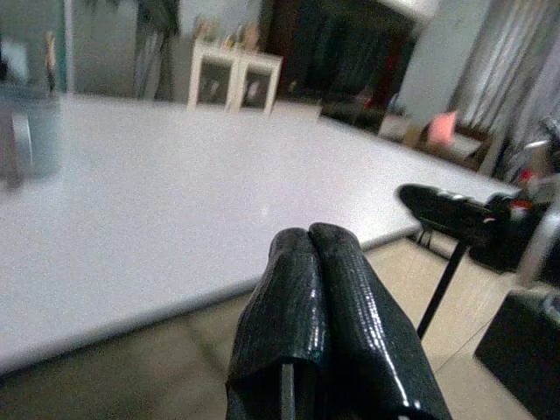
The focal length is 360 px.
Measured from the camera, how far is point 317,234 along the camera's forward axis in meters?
0.091

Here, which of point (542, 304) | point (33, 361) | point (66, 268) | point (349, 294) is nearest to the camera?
point (349, 294)

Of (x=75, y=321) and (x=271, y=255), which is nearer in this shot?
(x=271, y=255)

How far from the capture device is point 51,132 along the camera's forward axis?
34.8 cm

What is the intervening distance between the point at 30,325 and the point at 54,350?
23 millimetres

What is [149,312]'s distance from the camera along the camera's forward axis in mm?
238

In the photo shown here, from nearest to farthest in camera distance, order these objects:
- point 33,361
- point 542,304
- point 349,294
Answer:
point 349,294 → point 33,361 → point 542,304

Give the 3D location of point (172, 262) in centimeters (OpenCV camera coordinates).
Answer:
(-9.0, 4.3, 29.2)

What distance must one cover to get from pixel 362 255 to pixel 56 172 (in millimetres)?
390

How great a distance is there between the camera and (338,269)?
0.234 ft

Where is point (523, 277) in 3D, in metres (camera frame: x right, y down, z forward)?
(0.172, 0.049, 0.253)

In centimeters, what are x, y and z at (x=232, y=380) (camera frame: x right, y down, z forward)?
(-0.9, 3.0, 6.3)

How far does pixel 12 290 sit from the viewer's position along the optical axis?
0.749 ft

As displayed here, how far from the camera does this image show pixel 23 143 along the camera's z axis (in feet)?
1.128

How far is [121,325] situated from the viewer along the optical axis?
0.224 meters

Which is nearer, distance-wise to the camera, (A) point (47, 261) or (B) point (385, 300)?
(B) point (385, 300)

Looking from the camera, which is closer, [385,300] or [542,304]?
[385,300]

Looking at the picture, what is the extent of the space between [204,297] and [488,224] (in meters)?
0.223

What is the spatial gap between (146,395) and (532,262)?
887 millimetres

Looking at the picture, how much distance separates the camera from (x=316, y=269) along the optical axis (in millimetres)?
73

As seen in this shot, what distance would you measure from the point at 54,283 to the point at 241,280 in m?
0.130

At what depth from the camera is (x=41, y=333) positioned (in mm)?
205

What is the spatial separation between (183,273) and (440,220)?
21.5 cm
